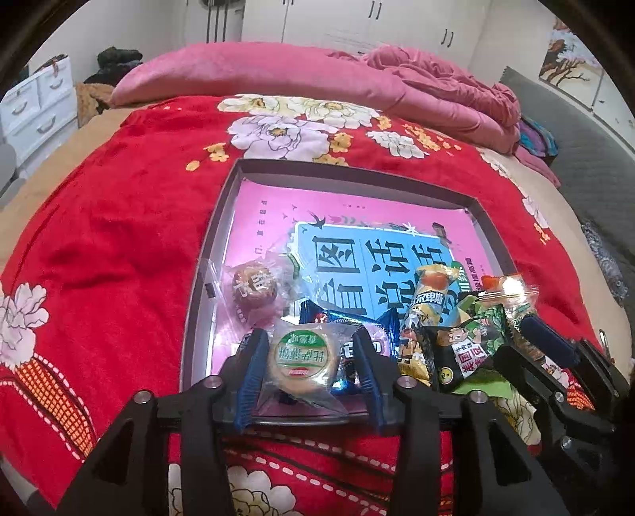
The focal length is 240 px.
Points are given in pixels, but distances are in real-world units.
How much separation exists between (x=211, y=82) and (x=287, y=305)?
54.2 cm

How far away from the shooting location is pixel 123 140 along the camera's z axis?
0.26 m

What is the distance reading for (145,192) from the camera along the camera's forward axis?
0.21 metres

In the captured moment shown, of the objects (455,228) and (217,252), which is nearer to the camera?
(217,252)

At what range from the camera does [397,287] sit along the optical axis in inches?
7.85

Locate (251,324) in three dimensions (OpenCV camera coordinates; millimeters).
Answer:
(-38, 32, 145)

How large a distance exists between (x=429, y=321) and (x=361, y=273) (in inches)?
2.70

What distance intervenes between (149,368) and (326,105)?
0.50 metres

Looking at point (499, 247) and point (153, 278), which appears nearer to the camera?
point (153, 278)

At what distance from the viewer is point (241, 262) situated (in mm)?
188

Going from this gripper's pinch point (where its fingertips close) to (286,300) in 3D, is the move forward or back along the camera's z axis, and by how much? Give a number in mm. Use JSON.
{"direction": "forward", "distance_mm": 31}

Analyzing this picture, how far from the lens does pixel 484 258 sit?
24.1 centimetres

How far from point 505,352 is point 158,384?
0.682 feet

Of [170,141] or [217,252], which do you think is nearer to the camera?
[217,252]

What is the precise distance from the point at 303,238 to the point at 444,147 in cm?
40.9

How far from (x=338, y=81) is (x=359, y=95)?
0.06 metres

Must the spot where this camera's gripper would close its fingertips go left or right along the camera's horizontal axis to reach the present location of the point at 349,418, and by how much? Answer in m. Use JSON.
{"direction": "right", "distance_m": 0.020}

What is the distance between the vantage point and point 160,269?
17.4 cm

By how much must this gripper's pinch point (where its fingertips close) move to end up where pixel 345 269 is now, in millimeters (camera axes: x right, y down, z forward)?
(27, -37, 72)

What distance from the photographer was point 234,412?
6.9 cm

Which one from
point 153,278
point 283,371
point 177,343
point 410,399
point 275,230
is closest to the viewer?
point 410,399

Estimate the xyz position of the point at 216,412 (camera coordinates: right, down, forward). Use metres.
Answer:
(-0.032, 0.047, 0.068)

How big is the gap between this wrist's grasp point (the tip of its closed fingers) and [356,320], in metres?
0.03

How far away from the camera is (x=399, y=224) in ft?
0.81

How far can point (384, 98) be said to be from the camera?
0.47m

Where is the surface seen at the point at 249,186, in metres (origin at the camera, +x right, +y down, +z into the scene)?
(-0.064, -0.086, 0.232)

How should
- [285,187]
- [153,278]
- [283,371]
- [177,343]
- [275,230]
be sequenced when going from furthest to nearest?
1. [285,187]
2. [275,230]
3. [153,278]
4. [177,343]
5. [283,371]
